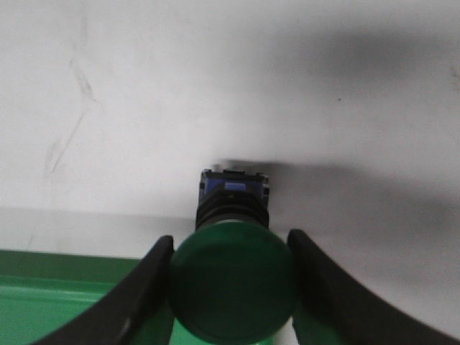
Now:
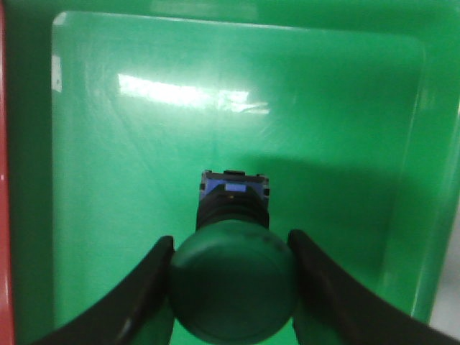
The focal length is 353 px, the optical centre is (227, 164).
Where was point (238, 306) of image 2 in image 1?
moved
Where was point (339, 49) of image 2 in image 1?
hidden
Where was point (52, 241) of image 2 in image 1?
out of view
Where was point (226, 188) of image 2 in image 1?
moved
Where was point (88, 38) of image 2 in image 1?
out of view
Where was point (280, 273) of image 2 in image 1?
moved
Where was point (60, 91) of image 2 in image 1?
out of view
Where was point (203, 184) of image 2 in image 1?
moved
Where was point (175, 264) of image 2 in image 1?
on the gripper
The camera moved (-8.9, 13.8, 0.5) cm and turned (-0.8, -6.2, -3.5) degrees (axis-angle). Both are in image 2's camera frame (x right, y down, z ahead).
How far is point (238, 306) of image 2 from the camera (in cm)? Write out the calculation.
In image 1: it moved, so can't triangulate
Depth ≈ 10.1 cm
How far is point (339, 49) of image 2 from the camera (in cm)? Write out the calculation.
In image 1: hidden, so can't triangulate
Depth ≈ 19.7 cm
